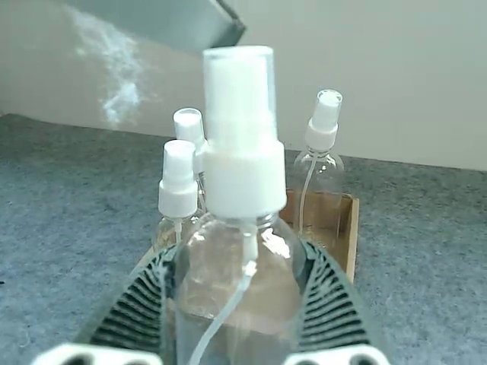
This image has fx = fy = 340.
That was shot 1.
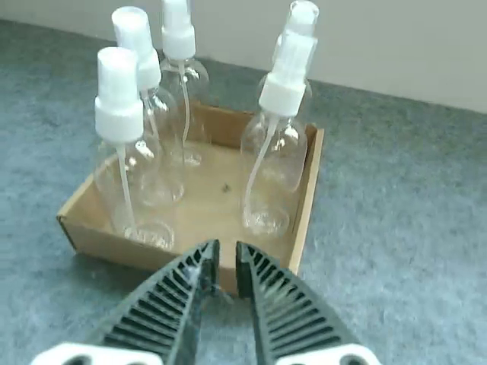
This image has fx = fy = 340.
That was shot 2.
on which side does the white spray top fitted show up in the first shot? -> right
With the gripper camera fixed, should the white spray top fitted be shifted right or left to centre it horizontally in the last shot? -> right
